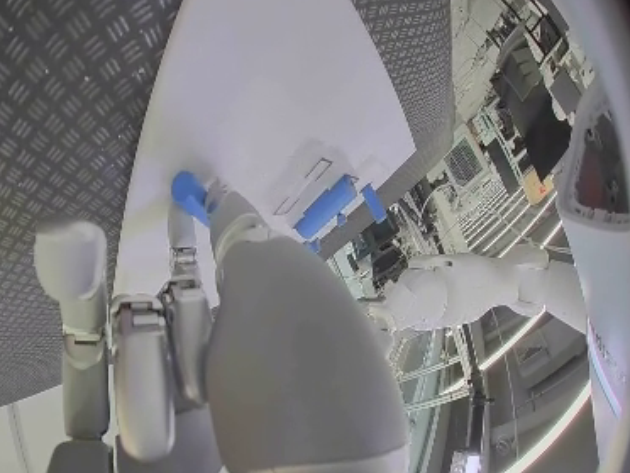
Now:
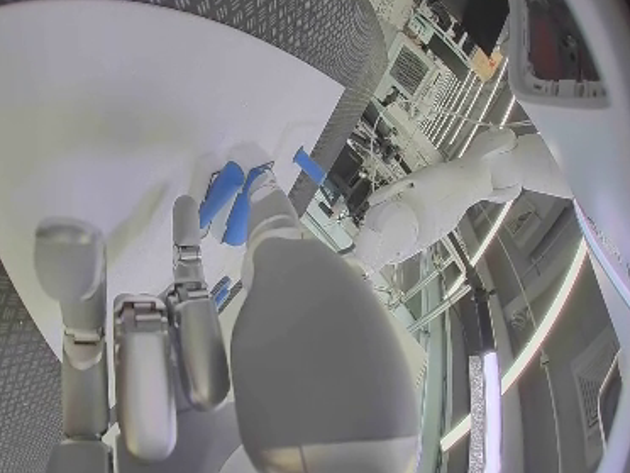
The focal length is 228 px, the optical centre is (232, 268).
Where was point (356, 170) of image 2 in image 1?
[390, 236]
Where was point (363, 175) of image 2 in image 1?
[396, 243]
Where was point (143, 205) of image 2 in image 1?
[264, 151]
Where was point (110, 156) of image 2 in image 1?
[273, 89]
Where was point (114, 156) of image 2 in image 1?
[275, 91]
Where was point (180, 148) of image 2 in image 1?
[309, 121]
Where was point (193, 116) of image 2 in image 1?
[329, 102]
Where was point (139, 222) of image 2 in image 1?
[254, 164]
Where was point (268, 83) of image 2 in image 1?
[376, 112]
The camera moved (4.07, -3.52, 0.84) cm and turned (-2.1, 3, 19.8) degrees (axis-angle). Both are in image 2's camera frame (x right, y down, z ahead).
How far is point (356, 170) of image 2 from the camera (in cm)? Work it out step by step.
Same point in image 1: (390, 236)
Lens distortion: too large to triangulate
Depth by eye ≈ 157.5 cm
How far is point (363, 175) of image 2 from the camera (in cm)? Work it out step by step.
Same point in image 1: (396, 243)
Lens distortion: too large to triangulate
Depth by eye ≈ 154.5 cm
